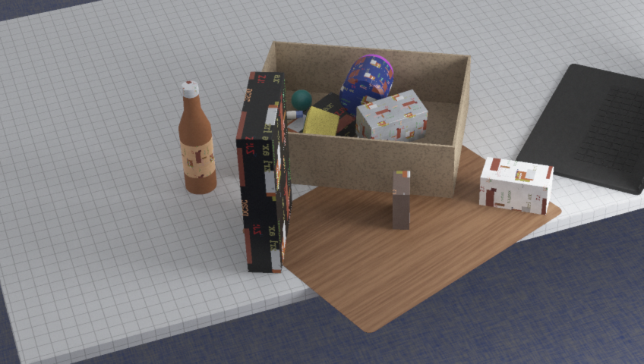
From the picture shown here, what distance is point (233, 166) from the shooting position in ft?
8.760

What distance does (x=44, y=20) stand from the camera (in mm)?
3103

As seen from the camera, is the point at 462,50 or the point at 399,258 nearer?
the point at 399,258

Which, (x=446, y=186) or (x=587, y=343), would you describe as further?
(x=587, y=343)

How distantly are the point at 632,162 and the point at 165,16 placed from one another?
110.8 cm

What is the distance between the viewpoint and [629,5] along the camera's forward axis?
3069mm

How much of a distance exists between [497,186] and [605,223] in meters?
1.095

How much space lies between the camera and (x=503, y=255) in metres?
3.447

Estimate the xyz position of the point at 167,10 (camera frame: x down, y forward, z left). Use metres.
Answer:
(-0.389, 3.120, 0.349)

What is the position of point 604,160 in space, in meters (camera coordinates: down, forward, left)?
(-0.041, 2.626, -0.538)

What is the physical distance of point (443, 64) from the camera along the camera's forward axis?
9.001ft

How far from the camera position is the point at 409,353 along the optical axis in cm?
319.7

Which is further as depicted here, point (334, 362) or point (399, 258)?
point (334, 362)

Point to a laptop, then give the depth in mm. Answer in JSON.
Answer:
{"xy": [592, 130], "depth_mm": 2700}

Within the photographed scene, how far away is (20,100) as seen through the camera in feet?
9.402

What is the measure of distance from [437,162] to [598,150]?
34.4 cm

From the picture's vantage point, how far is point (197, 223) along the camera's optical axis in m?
2.543

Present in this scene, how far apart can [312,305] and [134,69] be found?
76.5 centimetres

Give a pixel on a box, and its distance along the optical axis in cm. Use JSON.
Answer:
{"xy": [401, 200], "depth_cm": 246.4}
